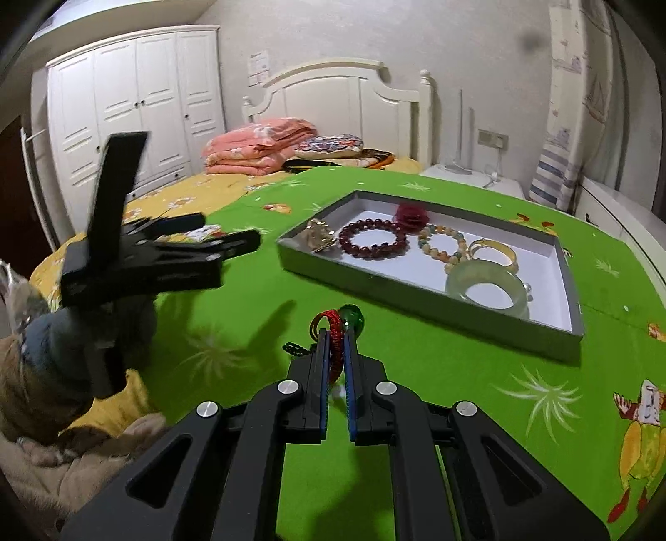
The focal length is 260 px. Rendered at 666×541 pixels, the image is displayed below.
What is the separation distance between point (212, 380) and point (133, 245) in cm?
11.4

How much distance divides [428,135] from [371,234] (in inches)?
49.72

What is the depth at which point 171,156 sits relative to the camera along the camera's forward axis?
1773 mm

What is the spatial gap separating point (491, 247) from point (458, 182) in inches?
36.03

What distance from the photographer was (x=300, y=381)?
82mm

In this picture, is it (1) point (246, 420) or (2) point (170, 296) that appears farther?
(2) point (170, 296)

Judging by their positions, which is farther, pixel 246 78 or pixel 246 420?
pixel 246 78

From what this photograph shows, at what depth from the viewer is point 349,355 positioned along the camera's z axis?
0.096 m

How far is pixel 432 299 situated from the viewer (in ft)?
0.592

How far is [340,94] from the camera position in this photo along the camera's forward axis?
134.3cm

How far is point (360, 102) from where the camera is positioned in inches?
51.95

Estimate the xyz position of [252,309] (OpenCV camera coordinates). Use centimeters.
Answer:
(-7.5, 3.1, 22.4)

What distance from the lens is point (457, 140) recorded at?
1169 millimetres

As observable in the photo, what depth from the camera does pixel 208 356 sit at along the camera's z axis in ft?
0.598

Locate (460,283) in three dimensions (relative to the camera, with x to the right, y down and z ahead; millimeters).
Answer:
(111, 8, 209)

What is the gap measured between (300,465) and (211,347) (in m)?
0.121

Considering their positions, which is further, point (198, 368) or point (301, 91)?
point (301, 91)
